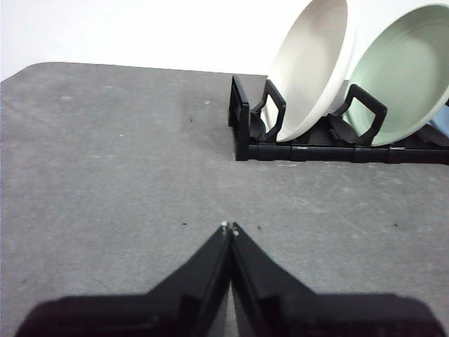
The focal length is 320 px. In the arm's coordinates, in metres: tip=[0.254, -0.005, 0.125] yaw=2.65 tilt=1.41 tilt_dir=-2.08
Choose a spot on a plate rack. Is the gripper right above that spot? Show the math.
Plate rack: at (337, 150)
Where the gripper would land: below the image
Error right in the image: about 0.154 m
Error up in the image: about 0.284 m
Image right, in the arm's axes = (cos(yaw), sin(yaw)) = (cos(2.65), sin(2.65)) = (-0.882, 0.472)
Image up, in the arm's axes = (-sin(yaw), cos(yaw)) = (-0.472, -0.882)
Move = error right * image right + error up * image up = 0.154 * (-0.882, 0.472) + 0.284 * (-0.472, -0.882) = (-0.270, -0.178) m
Goal = tip + move = (0.254, -0.005) + (-0.270, -0.178) = (-0.016, -0.183) m
Length of the move = sqrt((-0.270)^2 + (-0.178)^2) = 0.323 m
Lined up (within 0.02 m)? 0.323 >= 0.02, so no
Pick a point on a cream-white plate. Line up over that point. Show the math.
Cream-white plate: at (309, 67)
Where the gripper would land: below the image
Error right in the image: about 0.113 m
Error up in the image: about 0.361 m
Image right, in the arm's axes = (cos(yaw), sin(yaw)) = (cos(2.65), sin(2.65)) = (-0.882, 0.472)
Image up, in the arm's axes = (-sin(yaw), cos(yaw)) = (-0.472, -0.882)
Move = error right * image right + error up * image up = 0.113 * (-0.882, 0.472) + 0.361 * (-0.472, -0.882) = (-0.270, -0.265) m
Goal = tip + move = (0.254, -0.005) + (-0.270, -0.265) = (-0.016, -0.270) m
Length of the move = sqrt((-0.270)^2 + (-0.265)^2) = 0.378 m
Already lined up (within 0.02 m)? 0.378 >= 0.02, so no
